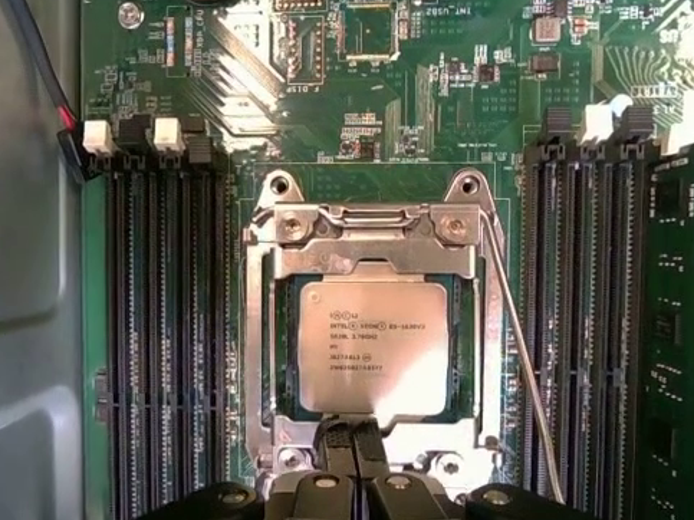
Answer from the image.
- What's the distance to the cpu at [371, 346] from the camera position?
- Around 0.164 metres.
- Guess how far the green motherboard at [418, 86] is from the lens.
- Somewhere near 0.172 metres.
- How far is the surface at [51, 339] from me, looking through this camera?
- That's 0.159 metres.
- farther from camera: the surface at [151, 489] or the surface at [331, 438]?
- The surface at [151, 489] is deeper.
